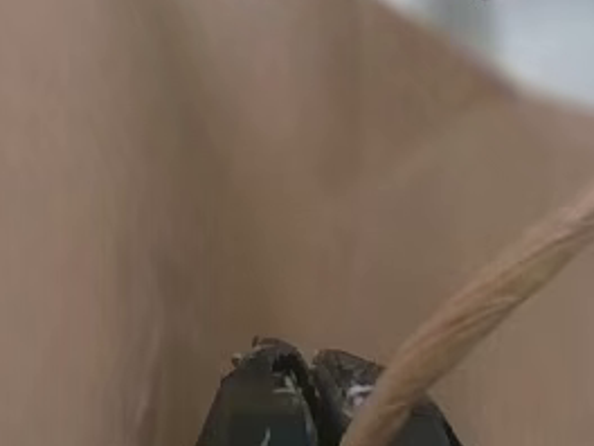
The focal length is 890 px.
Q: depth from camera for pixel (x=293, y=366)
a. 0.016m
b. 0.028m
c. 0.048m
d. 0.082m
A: d
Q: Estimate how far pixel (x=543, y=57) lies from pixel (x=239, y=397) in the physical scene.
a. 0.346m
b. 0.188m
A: b
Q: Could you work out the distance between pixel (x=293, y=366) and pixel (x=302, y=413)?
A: 0.010m.
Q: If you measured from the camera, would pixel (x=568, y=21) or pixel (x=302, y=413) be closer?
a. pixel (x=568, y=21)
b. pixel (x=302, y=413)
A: b
